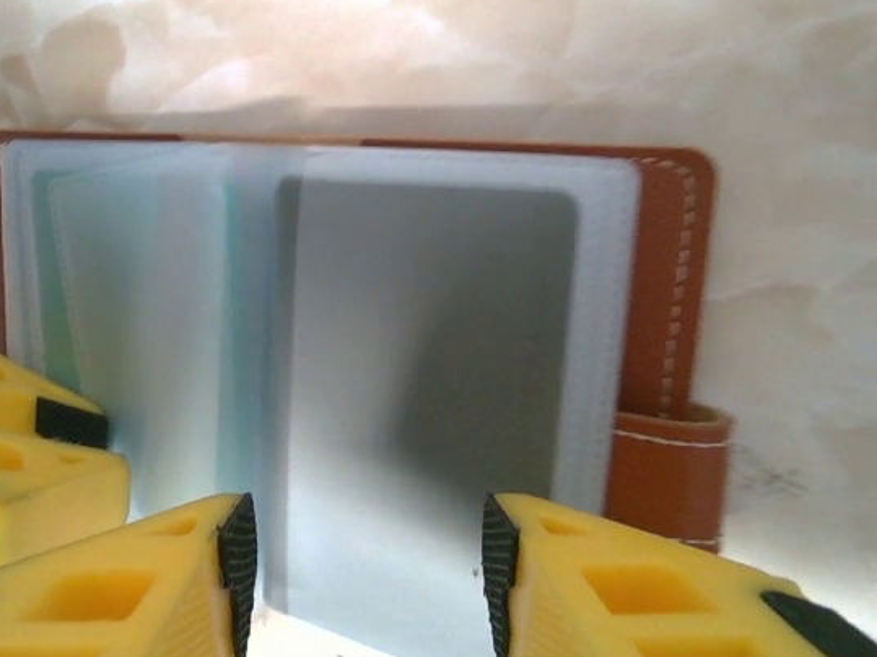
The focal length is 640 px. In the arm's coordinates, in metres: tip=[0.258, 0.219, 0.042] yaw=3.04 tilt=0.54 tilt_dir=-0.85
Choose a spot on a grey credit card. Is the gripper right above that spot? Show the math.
Grey credit card: pixel (431, 374)
Spot straight below the gripper: (413, 478)
Error right in the image ≈ 0.003 m
Error up in the image ≈ 0.018 m
Image right, in the arm's axes = (cos(yaw), sin(yaw)) = (cos(3.04), sin(3.04)) = (-0.995, 0.101)
Image up, in the arm's axes = (-sin(yaw), cos(yaw)) = (-0.101, -0.995)
Move = error right × image right + error up × image up = 0.003 × (-0.995, 0.101) + 0.018 × (-0.101, -0.995) = (-0.005, -0.018) m
New position = tip + move = (0.258, 0.219) + (-0.005, -0.018) = (0.253, 0.201) m
Length of the move = √((-0.005)² + (-0.018)²) = 0.019 m
Lined up (within 0.02 m)? 0.019 < 0.02, so yes
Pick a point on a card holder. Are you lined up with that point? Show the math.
Card holder: pixel (667, 277)
Spot straight below the gripper: (413, 478)
Error right in the image ≈ 0.040 m
Error up in the image ≈ 0.035 m
Image right, in the arm's axes = (cos(yaw), sin(yaw)) = (cos(3.04), sin(3.04)) = (-0.995, 0.101)
Image up, in the arm's axes = (-sin(yaw), cos(yaw)) = (-0.101, -0.995)
Move = error right × image right + error up × image up = 0.040 × (-0.995, 0.101) + 0.035 × (-0.101, -0.995) = (-0.043, -0.031) m
New position = tip + move = (0.258, 0.219) + (-0.043, -0.031) = (0.215, 0.188) m
Length of the move = √((-0.043)² + (-0.031)²) = 0.053 m
Lined up (within 0.02 m)? 0.053 ≥ 0.02, so no
